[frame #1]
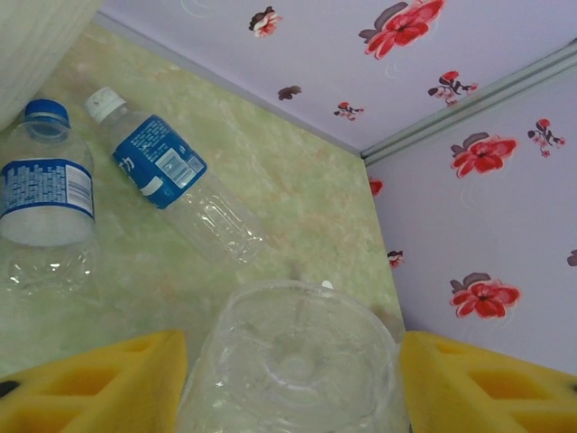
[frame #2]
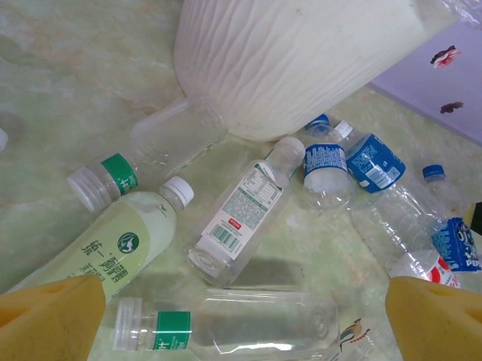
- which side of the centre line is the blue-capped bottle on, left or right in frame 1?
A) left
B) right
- A
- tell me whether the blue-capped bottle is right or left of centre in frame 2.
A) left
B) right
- B
